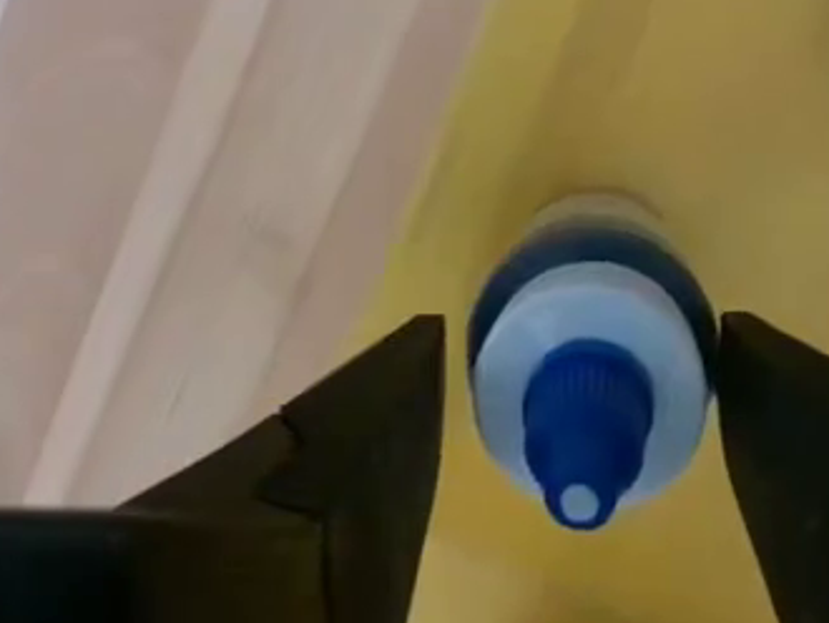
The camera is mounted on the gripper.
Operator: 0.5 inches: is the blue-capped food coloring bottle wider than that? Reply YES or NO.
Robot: YES
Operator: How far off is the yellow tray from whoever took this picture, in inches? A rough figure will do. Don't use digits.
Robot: seven inches
